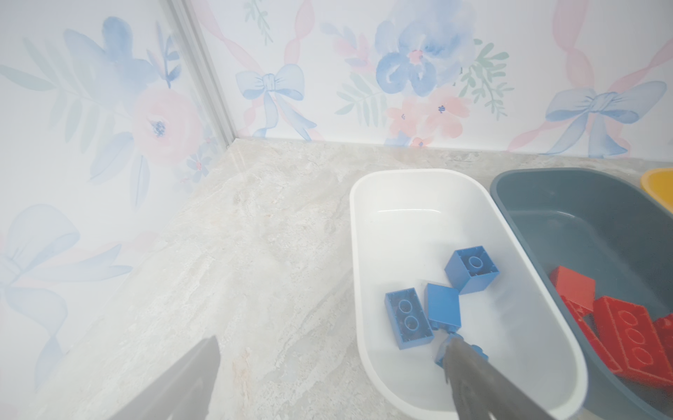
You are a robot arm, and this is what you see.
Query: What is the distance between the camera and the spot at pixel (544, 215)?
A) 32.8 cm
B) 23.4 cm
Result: A) 32.8 cm
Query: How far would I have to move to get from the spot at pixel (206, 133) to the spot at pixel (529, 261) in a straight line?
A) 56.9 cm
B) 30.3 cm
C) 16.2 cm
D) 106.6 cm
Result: A) 56.9 cm
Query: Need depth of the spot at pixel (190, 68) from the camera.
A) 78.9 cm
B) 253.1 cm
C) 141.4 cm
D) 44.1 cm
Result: D) 44.1 cm
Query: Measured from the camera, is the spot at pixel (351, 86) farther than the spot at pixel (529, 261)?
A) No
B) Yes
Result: B) Yes
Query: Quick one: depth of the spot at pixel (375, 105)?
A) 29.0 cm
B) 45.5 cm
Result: B) 45.5 cm
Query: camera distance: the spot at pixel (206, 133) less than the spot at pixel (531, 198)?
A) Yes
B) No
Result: B) No
